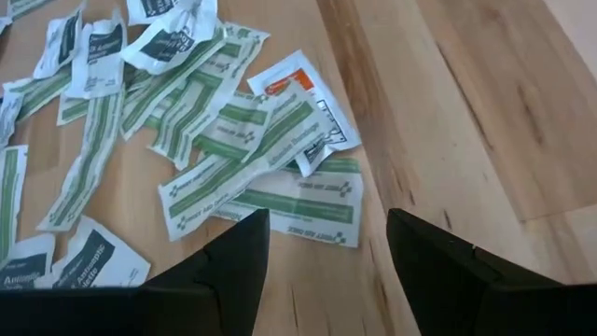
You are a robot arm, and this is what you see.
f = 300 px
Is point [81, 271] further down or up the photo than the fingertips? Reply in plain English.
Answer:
In the photo, point [81, 271] appears further down.
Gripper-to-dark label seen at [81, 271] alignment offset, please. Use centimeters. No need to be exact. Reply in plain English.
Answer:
Shift 13 cm to the left and 5 cm down.
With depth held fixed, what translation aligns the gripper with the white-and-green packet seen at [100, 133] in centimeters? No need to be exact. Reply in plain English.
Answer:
Move 13 cm to the left and 1 cm up.
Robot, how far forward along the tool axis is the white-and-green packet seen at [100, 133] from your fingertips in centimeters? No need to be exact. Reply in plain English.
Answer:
Approx. 8 cm.
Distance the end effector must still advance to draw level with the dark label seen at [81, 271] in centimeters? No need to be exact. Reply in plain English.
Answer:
Close to 3 cm.
